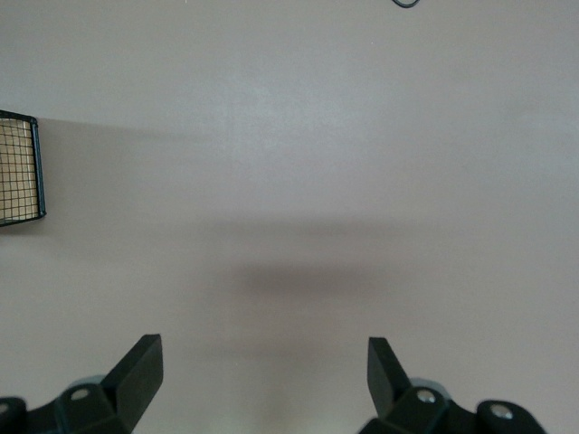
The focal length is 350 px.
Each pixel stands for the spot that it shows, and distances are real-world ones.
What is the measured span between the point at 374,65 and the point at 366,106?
0.060 m

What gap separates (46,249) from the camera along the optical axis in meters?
0.565

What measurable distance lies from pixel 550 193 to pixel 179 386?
2.282 ft

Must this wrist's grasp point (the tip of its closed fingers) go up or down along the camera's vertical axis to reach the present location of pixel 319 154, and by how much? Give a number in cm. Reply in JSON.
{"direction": "up", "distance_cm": 15.9}

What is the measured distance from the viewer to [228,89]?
1.728ft

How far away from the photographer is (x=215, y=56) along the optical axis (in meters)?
0.519

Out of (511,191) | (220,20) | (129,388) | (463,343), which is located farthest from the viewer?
(463,343)

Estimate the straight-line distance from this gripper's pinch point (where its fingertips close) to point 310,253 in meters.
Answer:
0.406

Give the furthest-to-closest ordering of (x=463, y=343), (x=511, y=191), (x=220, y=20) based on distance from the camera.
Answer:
1. (x=463, y=343)
2. (x=511, y=191)
3. (x=220, y=20)

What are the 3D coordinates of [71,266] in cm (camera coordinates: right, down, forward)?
(-36.1, 7.9, 57.0)

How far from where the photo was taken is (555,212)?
55.9 centimetres

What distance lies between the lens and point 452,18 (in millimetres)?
512

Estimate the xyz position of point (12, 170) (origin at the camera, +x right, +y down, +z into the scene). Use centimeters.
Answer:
(-41.1, -7.1, 50.9)

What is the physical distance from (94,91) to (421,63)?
49.5cm

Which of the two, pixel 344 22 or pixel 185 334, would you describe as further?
pixel 185 334

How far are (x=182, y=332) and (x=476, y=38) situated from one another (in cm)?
65.5

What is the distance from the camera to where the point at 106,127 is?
0.535 meters

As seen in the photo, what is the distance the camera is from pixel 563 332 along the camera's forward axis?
1.942 feet

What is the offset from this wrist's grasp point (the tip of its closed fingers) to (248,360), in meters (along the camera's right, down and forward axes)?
(-0.064, 0.183, 0.433)

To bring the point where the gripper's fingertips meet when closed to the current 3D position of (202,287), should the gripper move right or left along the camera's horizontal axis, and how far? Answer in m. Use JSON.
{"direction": "left", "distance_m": 0.137}

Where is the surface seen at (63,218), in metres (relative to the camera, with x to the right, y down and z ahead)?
(-0.366, 0.000, 0.557)

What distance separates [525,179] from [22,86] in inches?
31.11

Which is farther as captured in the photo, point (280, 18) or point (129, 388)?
point (280, 18)

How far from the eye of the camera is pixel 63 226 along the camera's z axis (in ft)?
1.834

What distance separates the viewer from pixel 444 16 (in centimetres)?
51.1

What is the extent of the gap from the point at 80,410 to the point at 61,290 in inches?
22.80

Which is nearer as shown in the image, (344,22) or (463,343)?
(344,22)
